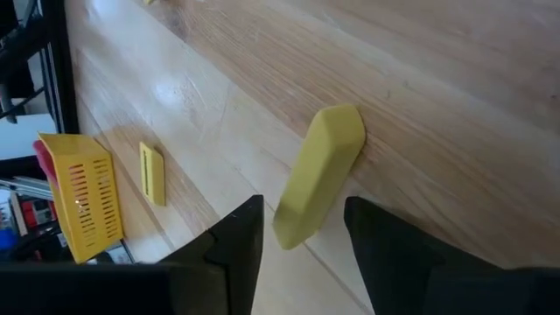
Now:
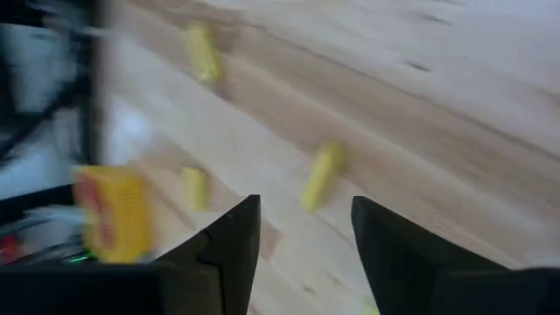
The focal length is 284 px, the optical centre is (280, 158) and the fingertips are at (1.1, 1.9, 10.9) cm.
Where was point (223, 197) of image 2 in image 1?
[182, 186]
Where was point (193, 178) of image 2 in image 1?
[149, 159]
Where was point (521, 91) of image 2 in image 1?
out of view
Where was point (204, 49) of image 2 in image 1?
out of view
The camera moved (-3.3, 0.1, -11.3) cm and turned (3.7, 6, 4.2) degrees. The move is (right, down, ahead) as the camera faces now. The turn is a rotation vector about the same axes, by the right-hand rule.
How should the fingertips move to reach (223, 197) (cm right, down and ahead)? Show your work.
Same point in image 1: (182, 186)
Lens distortion: small
Without the rotation = (182, 186) rotated by (-3.7, -6, -4.2) degrees = (149, 215)
Parallax in x = 149 − 223 = -74 px
Pixels from centre = 149 − 280 = -131 px
Depth = (focal length × move right − pixels from centre × move ahead) ÷ parallax = (284 × (-3.3) − (-131) × (-11.3)) ÷ (-74) = (-937.2 − 1480.3) ÷ (-74) = -2417.5 ÷ (-74) = 32.7 cm
Right of the camera = (x − centre x) × depth ÷ focal length = (223 − 280) × 32.7 ÷ 284 = -6.6 cm
Down from the camera = (y − centre y) × depth ÷ focal length = (197 − 158) × 32.7 ÷ 284 = 4.5 cm
Offset = (right, down, depth) − fingertips = (-6.6, 4.5, 32.7) − (1.1, 1.9, 10.9) = (-7.7, 2.6, 21.8) cm
Is that point where the fingertips would close? no
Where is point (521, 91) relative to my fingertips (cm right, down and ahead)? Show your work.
Same point in image 1: out of view, so can't triangulate
Depth ≈ 14.7 cm
Right of the camera = (x − centre x) × depth ÷ focal length = (521 − 280) × 14.7 ÷ 284 = 12.5 cm
Down from the camera = (y − centre y) × depth ÷ focal length = (91 − 158) × 14.7 ÷ 284 = -3.5 cm
Offset = (right, down, depth) − fingertips = (12.5, -3.5, 14.7) − (1.1, 1.9, 10.9) = (11.4, -5.4, 3.8) cm
Is that point where the fingertips would close? no
